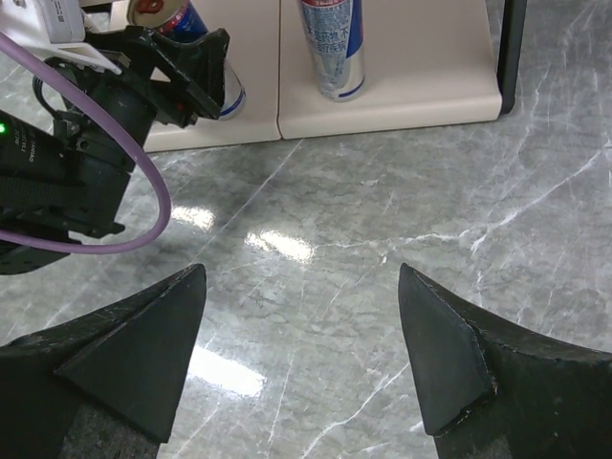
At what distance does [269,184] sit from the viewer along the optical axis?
16.52 inches

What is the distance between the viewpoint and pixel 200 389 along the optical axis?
37.6 centimetres

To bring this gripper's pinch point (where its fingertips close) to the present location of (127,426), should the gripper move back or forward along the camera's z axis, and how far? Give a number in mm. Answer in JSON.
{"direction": "back", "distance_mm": 60}

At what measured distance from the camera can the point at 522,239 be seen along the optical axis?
0.360 meters

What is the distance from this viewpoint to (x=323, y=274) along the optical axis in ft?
1.260

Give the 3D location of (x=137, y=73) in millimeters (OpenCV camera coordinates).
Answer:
(-128, -112, 272)

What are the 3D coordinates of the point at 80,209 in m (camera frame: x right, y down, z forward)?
(-0.166, -0.013, 0.267)

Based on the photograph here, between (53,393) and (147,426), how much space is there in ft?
0.140

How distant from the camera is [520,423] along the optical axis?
0.062 m

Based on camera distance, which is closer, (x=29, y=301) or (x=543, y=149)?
(x=543, y=149)

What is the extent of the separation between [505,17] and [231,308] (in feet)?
1.266

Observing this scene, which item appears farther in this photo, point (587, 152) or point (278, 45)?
point (278, 45)

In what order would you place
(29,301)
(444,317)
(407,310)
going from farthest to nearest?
(29,301)
(407,310)
(444,317)

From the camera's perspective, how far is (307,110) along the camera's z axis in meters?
0.407

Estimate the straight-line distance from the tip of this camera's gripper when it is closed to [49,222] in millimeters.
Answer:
213

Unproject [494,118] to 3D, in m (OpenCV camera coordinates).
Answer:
(0.187, -0.112, 0.384)

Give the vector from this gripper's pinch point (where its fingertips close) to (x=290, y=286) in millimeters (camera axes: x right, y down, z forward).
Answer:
(-18, 42, 238)

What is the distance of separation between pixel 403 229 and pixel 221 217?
19.7cm

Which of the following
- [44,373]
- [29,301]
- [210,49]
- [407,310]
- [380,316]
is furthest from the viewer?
[29,301]

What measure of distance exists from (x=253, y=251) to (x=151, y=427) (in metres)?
0.304

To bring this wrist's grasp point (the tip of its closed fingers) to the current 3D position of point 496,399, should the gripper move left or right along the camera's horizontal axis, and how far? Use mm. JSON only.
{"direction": "right", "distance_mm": 39}

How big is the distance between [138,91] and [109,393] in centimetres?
24.9

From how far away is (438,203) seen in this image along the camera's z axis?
15.06 inches

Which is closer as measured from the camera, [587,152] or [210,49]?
[210,49]

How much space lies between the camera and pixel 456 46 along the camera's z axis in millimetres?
394

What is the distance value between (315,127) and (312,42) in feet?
0.313

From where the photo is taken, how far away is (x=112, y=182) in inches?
10.85
